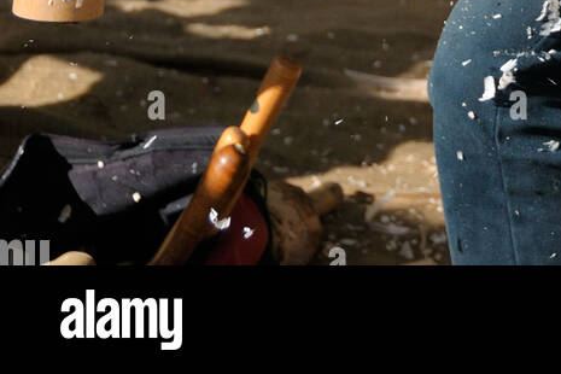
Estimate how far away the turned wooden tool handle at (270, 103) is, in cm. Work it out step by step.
Edge pixels: (298, 63), (249, 161)
Physical size ≈ 10.9 cm
Size in the image = √((298 - 249)² + (161 - 63)²) = 110 px
Focal length ≈ 5740 px
Distance = focal length · physical size / size in the image = 5740 · 10.9 / 110 = 568.8 cm
